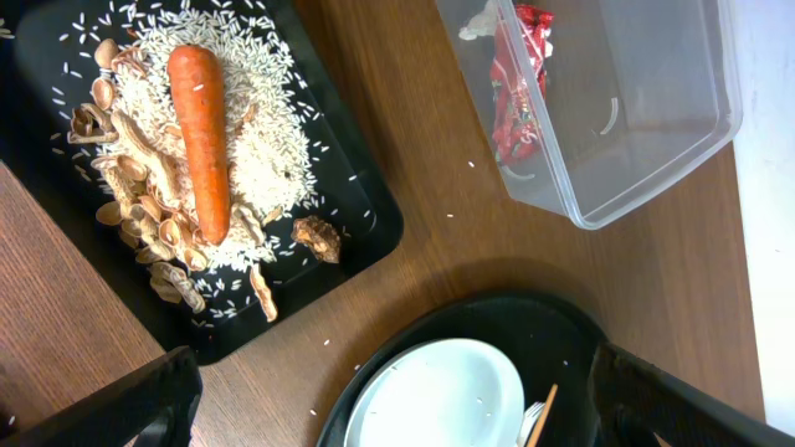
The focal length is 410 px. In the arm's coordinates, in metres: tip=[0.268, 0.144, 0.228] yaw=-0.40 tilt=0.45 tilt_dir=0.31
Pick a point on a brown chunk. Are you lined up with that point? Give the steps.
Brown chunk: pixel (316, 235)
Spot straight below the gripper: (293, 219)
Offset right in the picture ≈ 0.015 m
Offset up in the picture ≈ -0.010 m
Picture right, in the arm's axes = (cos(yaw), sin(yaw)) = (cos(-0.40), sin(-0.40)) = (0.921, -0.389)
Picture up, in the arm's axes = (-sin(yaw), cos(yaw)) = (0.389, 0.921)
Move = offset right * picture right + offset up * picture up = 0.015 * (0.921, -0.389) + (-0.010) * (0.389, 0.921) = (0.010, -0.015) m
Goal = tip + move = (0.268, 0.144) + (0.010, -0.015) = (0.278, 0.129) m
Distance to move = sqrt(0.010^2 + (-0.015)^2) = 0.018 m
Lined up (within 0.02 m)? 0.018 < 0.02, so yes
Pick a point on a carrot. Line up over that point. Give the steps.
Carrot: pixel (194, 66)
Spot straight below the gripper: (293, 219)
Offset right in the picture ≈ -0.060 m
Offset up in the picture ≈ 0.104 m
Picture right, in the arm's axes = (cos(yaw), sin(yaw)) = (cos(-0.40), sin(-0.40)) = (0.921, -0.389)
Picture up, in the arm's axes = (-sin(yaw), cos(yaw)) = (0.389, 0.921)
Move = offset right * picture right + offset up * picture up = -0.060 * (0.921, -0.389) + 0.104 * (0.389, 0.921) = (-0.015, 0.119) m
Goal = tip + move = (0.268, 0.144) + (-0.015, 0.119) = (0.253, 0.263) m
Distance to move = sqrt((-0.015)^2 + 0.119^2) = 0.120 m
Lined up before the move (within 0.02 m)? 0.120 >= 0.02, so no
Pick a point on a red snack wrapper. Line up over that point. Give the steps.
Red snack wrapper: pixel (514, 135)
Spot straight below the gripper: (293, 219)
Offset right in the picture ≈ 0.165 m
Offset up in the picture ≈ 0.067 m
Picture right, in the arm's axes = (cos(yaw), sin(yaw)) = (cos(-0.40), sin(-0.40)) = (0.921, -0.389)
Picture up, in the arm's axes = (-sin(yaw), cos(yaw)) = (0.389, 0.921)
Move = offset right * picture right + offset up * picture up = 0.165 * (0.921, -0.389) + 0.067 * (0.389, 0.921) = (0.178, -0.002) m
Goal = tip + move = (0.268, 0.144) + (0.178, -0.002) = (0.446, 0.142) m
Distance to move = sqrt(0.178^2 + (-0.002)^2) = 0.178 m
Lined up before the move (within 0.02 m)? 0.178 >= 0.02, so no
